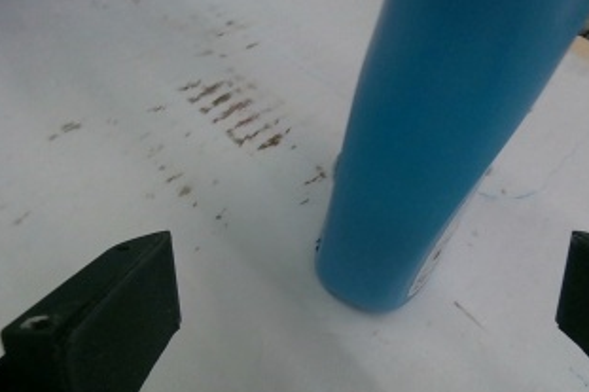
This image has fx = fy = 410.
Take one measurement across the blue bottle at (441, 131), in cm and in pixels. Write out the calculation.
True size ≈ 4.0 cm
Edge pixels: (360, 82), (491, 162)
Size in the image = √((491 - 360)² + (162 - 82)²) = 153 px
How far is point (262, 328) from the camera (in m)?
0.161
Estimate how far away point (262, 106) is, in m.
0.241
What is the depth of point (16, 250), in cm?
16.8
